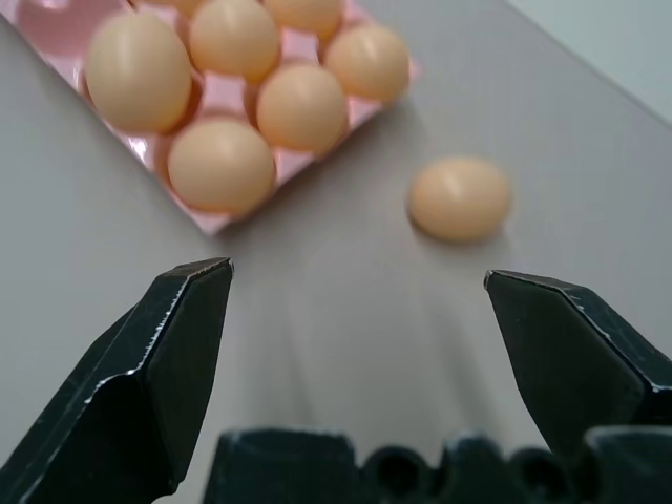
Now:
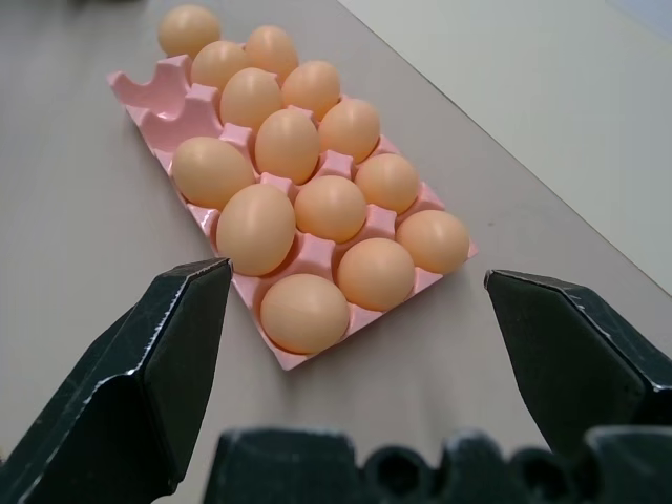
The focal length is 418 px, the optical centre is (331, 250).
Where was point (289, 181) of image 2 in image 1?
[174, 10]
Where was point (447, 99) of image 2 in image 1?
out of view
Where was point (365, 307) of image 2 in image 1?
[293, 150]
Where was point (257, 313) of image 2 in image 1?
[165, 176]
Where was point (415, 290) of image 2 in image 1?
[351, 124]
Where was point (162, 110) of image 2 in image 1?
out of view
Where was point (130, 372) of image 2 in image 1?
on the gripper
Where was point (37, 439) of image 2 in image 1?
on the gripper
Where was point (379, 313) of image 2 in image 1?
[311, 156]
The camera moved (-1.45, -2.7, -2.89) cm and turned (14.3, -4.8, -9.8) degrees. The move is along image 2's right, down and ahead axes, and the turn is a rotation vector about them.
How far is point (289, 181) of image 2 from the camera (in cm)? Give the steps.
Same point in image 1: (174, 10)
Lens distortion: small
With the camera's turn undone = (174, 10) rotated by (-14.3, 4.8, 9.8) degrees = (256, 120)
Shift in y = 120 - 181 = -61 px
Pixels from centre = 120 - 250 = -130 px
Depth = (focal length * move down - pixels from centre * move ahead) / shift = (418 * (-2.7) - (-130) * (-2.89)) / (-61) = (-1128.6 - 375.7) / (-61) = -1504.3 / (-61) = 24.7 cm
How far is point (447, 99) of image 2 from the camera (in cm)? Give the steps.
Same point in image 1: out of view, so can't triangulate
Depth ~ 37.9 cm
